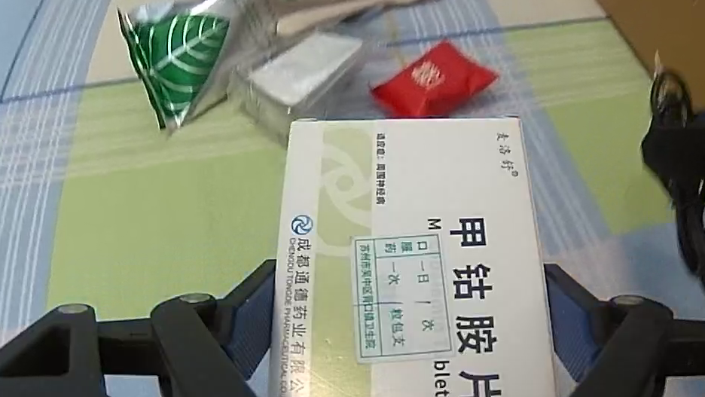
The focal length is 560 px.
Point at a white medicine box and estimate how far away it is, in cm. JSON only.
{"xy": [418, 260], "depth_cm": 13.8}
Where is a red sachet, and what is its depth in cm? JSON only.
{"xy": [434, 79], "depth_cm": 32.1}
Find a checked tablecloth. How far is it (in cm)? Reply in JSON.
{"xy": [49, 124], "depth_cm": 30.8}
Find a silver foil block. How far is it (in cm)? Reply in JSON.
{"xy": [305, 79], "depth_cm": 29.8}
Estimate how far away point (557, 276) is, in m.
0.13
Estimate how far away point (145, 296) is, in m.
0.24
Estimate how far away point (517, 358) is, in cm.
12.4
